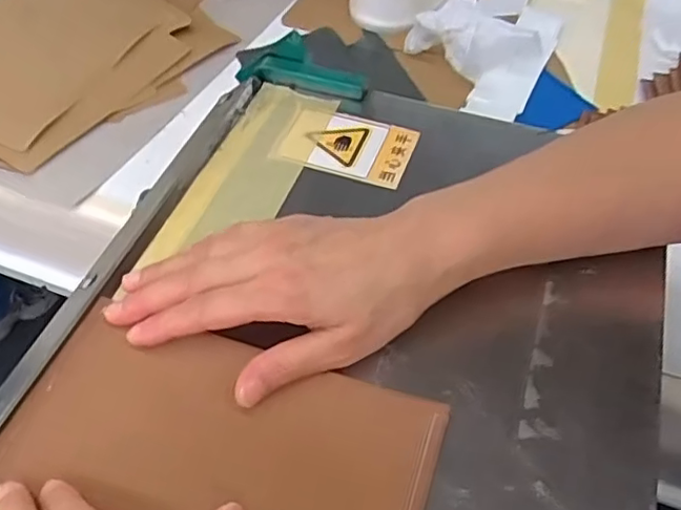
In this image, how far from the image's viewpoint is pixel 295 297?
0.289 m

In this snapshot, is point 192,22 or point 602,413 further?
point 192,22

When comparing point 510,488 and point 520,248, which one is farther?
point 520,248

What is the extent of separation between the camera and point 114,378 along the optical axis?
304 millimetres

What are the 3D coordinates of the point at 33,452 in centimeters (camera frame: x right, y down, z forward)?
(-14.0, 9.0, 27.2)

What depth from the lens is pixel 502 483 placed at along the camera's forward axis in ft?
0.932

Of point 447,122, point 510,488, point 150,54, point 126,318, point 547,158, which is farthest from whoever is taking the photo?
point 150,54

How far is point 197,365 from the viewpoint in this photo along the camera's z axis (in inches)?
12.21

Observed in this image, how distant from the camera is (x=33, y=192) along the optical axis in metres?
0.558

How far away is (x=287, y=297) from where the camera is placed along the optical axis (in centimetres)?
28.9

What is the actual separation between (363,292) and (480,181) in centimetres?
10.7

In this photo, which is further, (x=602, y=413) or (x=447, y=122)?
(x=447, y=122)

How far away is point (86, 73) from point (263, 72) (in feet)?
0.967

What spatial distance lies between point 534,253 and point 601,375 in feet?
0.232

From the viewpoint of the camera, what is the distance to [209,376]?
0.306m

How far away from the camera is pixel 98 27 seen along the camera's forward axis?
71.8 centimetres

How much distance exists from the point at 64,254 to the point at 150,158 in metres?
0.138

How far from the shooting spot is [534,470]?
0.289 metres

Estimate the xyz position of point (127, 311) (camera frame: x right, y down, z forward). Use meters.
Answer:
(-0.109, 0.029, 0.315)

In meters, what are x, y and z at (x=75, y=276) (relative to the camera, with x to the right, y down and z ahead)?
(-0.282, 0.024, 0.651)

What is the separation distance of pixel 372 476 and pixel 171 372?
0.111 metres

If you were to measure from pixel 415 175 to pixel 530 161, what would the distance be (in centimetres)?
9.9

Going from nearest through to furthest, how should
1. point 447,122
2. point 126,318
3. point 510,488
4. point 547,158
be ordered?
point 510,488
point 126,318
point 547,158
point 447,122
